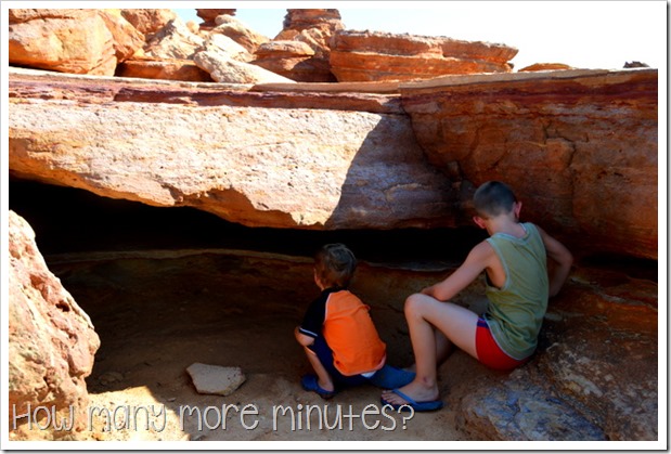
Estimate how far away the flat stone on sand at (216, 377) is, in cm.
317.8
